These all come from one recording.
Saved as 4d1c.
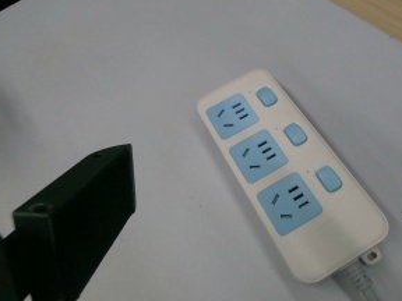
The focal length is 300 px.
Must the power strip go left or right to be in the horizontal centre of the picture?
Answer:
left
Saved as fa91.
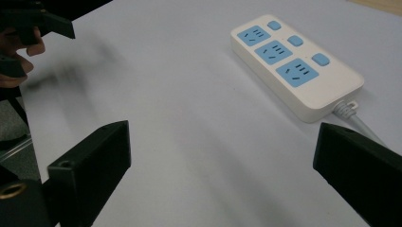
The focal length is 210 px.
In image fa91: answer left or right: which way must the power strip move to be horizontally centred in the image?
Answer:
left
